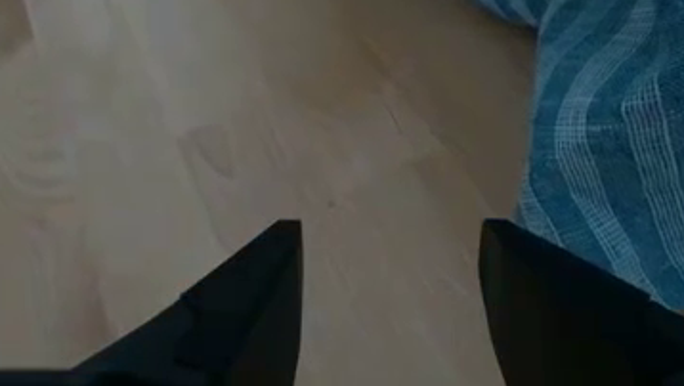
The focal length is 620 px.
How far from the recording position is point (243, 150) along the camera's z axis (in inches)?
9.29

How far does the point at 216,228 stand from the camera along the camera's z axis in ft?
0.72

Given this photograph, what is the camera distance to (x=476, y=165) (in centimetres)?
21.9

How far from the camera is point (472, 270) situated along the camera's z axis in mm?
201

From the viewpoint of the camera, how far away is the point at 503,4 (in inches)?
9.65

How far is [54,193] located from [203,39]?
90mm

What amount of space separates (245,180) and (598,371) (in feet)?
0.57

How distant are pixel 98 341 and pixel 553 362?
165mm

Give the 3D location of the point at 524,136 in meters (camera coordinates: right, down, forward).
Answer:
(0.065, -0.020, 0.223)

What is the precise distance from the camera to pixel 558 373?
0.08 meters

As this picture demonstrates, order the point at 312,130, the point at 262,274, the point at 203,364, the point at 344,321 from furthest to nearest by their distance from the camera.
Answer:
the point at 312,130
the point at 344,321
the point at 262,274
the point at 203,364

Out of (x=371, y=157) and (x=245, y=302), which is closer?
(x=245, y=302)

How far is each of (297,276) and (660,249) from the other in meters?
0.11

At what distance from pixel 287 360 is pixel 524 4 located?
0.621 ft

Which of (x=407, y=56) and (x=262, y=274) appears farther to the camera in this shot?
(x=407, y=56)

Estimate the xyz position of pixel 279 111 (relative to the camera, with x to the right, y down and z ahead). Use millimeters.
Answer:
(-25, -32, 243)

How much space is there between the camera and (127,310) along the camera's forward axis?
0.684 ft

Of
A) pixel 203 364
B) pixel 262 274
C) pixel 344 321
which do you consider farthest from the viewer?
pixel 344 321

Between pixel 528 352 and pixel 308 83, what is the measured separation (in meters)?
0.18

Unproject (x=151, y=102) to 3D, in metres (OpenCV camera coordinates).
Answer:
(-0.079, -0.038, 0.255)

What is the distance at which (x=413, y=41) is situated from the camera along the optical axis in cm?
25.3

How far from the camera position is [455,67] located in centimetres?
24.3

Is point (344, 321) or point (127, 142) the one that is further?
point (127, 142)
